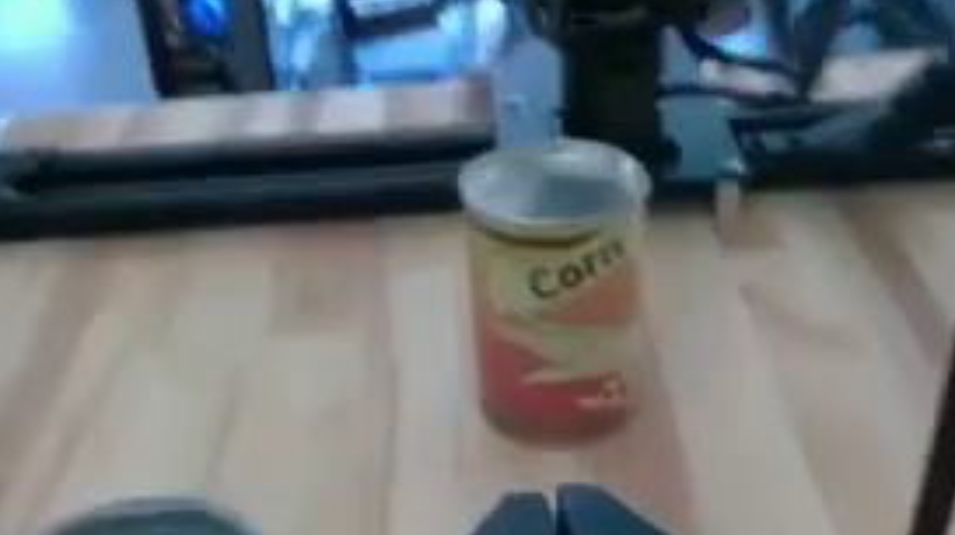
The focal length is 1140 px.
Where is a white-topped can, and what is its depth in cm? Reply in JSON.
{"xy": [557, 298], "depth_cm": 39.7}
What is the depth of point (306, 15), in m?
2.685
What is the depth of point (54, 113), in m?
0.745
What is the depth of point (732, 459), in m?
0.425
